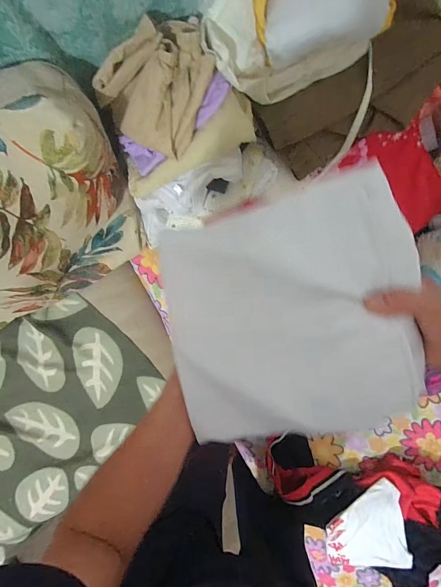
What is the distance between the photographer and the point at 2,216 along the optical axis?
47.8cm

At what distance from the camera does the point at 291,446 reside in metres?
0.747

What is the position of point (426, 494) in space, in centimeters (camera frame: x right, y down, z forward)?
(46.5, 45.5, 69.8)

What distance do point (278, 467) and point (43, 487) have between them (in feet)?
1.935

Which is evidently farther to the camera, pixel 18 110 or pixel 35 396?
pixel 35 396

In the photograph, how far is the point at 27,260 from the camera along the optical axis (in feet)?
1.823

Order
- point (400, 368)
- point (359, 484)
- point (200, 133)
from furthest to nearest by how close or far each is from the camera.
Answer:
point (359, 484) > point (200, 133) > point (400, 368)

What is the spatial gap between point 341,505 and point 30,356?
2.659 ft

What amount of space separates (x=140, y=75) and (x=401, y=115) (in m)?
0.470

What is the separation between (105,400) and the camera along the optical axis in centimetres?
76.8

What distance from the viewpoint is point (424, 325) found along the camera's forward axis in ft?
0.927

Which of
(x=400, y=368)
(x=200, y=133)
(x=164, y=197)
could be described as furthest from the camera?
(x=164, y=197)

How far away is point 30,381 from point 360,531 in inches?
33.86

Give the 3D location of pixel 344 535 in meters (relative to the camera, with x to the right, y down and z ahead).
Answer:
(0.289, 0.562, 0.719)

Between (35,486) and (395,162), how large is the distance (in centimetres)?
114.3

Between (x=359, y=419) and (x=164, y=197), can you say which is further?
(x=164, y=197)

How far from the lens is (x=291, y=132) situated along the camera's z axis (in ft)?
2.059

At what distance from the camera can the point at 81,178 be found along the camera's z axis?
48.6cm

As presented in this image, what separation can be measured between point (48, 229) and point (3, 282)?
141 millimetres

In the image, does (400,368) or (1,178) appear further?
(1,178)

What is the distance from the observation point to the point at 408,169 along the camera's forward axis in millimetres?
664

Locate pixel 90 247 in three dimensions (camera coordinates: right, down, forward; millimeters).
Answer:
(-281, -100, 667)

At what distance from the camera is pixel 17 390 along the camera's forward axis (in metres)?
0.769
